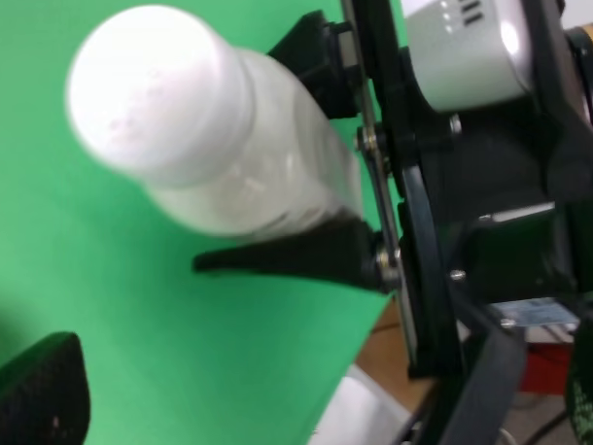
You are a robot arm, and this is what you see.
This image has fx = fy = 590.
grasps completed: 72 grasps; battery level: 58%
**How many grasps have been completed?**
72 grasps have been completed.

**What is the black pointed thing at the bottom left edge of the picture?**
It looks like the tip of one of the gripper's own fingers.

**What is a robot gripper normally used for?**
Grasping and moving objects

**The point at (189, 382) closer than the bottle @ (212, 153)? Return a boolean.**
False

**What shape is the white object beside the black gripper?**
It is roughly cylindrical, with a round end facing the camera.

